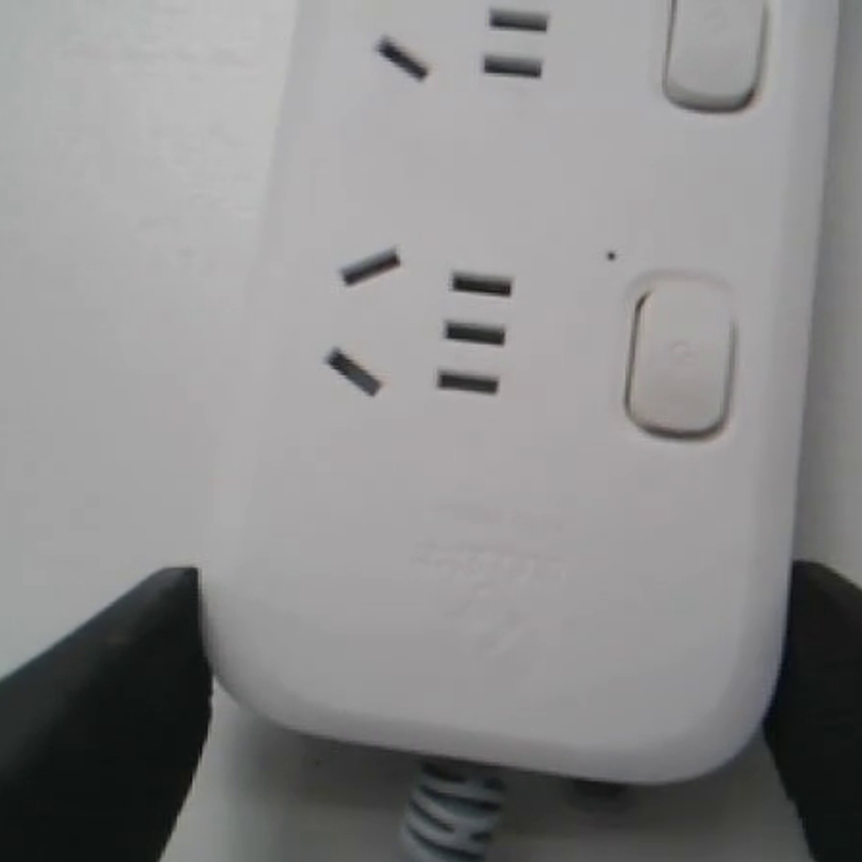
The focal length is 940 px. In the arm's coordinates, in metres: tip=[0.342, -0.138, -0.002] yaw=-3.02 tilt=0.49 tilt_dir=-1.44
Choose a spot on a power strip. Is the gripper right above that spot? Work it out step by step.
Power strip: pixel (508, 489)
Where the gripper would land: (494, 671)
Error right in the picture ≈ 0.002 m
Error up in the picture ≈ 0.022 m
Picture right, in the arm's axes = (cos(yaw), sin(yaw)) = (cos(-3.02), sin(-3.02)) = (-0.993, -0.121)
Picture up, in the arm's axes = (-sin(yaw), cos(yaw)) = (0.121, -0.993)
Move = error right * picture right + error up * picture up = 0.002 * (-0.993, -0.121) + 0.022 * (0.121, -0.993) = (0.001, -0.022) m
Target = tip + move = (0.342, -0.138) + (0.001, -0.022) = (0.343, -0.160) m
Distance to move = sqrt(0.001^2 + (-0.022)^2) = 0.022 m
Lined up (within 0.02 m)? 0.022 >= 0.02, so no
